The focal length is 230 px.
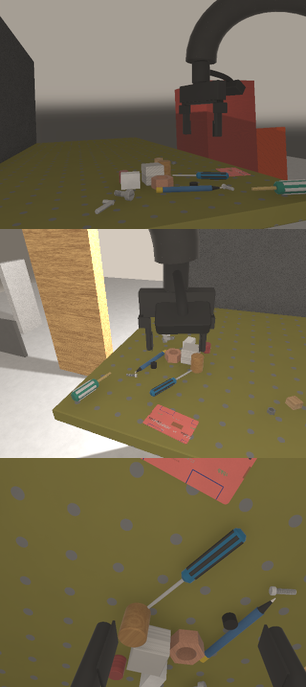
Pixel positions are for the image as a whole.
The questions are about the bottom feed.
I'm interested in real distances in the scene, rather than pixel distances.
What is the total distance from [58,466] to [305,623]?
0.29 metres

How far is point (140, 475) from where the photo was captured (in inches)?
7.36

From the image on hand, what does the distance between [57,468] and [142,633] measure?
15.8cm

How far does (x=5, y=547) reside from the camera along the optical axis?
23.6cm

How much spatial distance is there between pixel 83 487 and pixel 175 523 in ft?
0.27

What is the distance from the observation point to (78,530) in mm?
218

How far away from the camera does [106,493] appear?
19.7cm

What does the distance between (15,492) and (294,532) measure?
0.791ft

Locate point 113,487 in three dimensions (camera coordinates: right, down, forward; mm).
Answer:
(-31, -68, 194)

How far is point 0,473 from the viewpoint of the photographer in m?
0.20

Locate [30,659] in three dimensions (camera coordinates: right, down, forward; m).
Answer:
(-0.170, 0.122, 0.330)

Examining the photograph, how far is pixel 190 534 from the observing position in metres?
0.21

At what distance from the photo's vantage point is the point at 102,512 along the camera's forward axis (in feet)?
0.68

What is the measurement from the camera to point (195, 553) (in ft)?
0.71
